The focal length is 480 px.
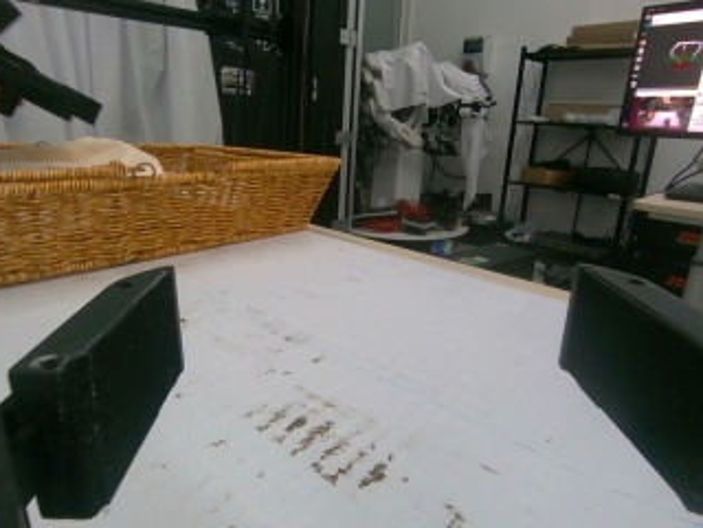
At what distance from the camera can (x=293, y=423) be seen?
213mm

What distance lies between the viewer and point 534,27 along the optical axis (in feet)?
9.527

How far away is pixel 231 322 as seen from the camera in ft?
1.030

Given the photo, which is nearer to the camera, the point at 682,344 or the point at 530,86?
the point at 682,344

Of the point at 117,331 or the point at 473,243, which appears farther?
the point at 473,243

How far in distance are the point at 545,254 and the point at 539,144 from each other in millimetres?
711

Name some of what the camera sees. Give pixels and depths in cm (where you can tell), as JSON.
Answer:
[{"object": "cloth", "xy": [51, 155]}, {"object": "basket", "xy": [115, 210], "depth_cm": 37.7}]

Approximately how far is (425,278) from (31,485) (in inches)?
14.84

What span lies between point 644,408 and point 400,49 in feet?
9.730

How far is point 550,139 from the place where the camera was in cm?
299.6

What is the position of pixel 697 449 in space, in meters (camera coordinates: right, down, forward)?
(0.044, 0.024, 0.062)

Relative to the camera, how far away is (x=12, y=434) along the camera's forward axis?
63mm

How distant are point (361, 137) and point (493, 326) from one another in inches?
103.32

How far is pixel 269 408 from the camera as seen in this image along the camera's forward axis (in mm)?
224

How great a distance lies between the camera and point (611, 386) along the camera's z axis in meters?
0.079

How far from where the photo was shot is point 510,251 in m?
1.807

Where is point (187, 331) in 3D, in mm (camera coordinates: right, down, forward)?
(-104, 43, 299)

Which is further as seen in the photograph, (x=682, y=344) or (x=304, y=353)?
(x=304, y=353)
